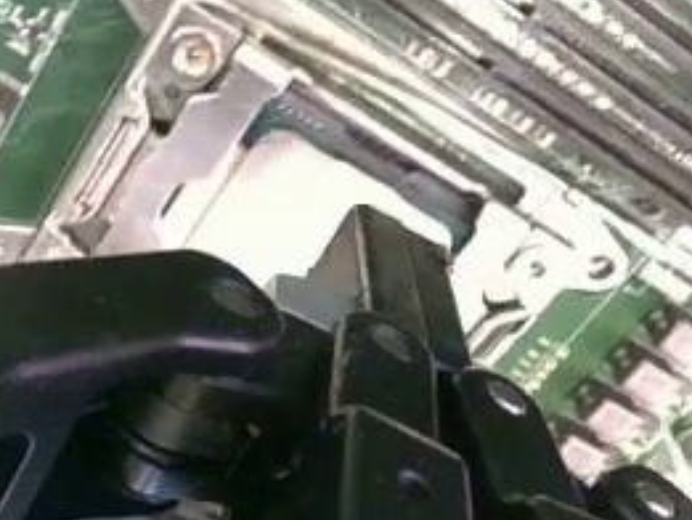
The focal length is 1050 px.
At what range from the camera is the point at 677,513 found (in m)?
0.116

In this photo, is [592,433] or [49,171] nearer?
[49,171]

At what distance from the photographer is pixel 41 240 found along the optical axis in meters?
0.183

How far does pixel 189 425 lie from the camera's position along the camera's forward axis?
106mm

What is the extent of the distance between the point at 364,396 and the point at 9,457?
0.037 metres

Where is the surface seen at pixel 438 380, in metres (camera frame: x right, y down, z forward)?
(0.011, 0.015, 0.129)

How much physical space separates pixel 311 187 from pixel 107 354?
0.286 feet

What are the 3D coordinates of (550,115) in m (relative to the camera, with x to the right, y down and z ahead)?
(0.034, -0.024, 0.180)

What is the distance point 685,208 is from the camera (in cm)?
18.9

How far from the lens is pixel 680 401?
0.210m

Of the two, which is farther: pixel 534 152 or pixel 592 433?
pixel 592 433

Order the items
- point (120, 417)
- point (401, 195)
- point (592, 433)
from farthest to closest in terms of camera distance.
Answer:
point (592, 433), point (401, 195), point (120, 417)

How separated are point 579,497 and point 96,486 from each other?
0.167 ft

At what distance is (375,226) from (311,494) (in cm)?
6.9

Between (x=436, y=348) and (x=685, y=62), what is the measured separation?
0.072m

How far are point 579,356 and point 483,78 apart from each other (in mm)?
61

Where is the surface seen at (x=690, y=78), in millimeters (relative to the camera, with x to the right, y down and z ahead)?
(57, -30, 178)

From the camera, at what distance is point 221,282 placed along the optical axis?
0.114 m

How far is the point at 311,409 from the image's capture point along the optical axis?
11.3 cm

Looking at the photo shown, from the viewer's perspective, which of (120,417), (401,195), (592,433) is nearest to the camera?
(120,417)

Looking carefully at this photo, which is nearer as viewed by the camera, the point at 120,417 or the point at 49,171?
the point at 120,417

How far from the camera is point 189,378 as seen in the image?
0.346 ft

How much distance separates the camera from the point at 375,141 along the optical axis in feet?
0.582
